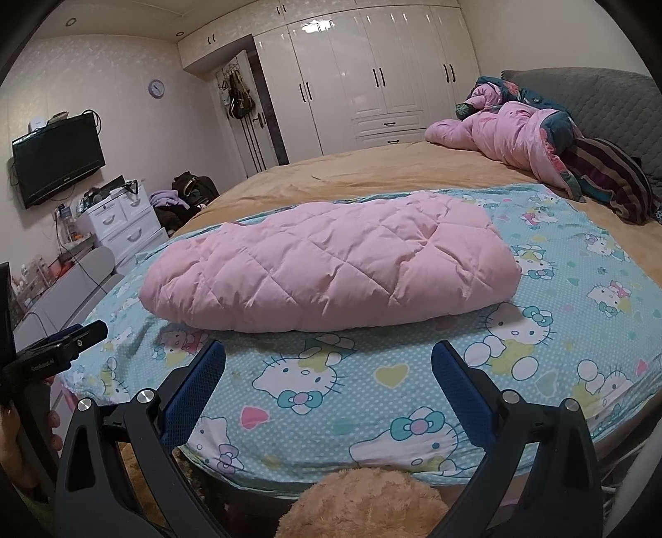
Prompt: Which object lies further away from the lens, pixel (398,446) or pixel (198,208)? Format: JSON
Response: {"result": "pixel (198,208)"}

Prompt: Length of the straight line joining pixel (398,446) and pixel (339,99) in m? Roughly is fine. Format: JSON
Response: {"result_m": 2.8}

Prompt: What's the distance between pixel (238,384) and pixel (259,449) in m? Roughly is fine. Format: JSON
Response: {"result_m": 0.1}

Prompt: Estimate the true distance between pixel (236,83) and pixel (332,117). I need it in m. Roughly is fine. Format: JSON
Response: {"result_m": 1.4}

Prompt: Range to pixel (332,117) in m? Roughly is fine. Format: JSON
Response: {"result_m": 2.4}

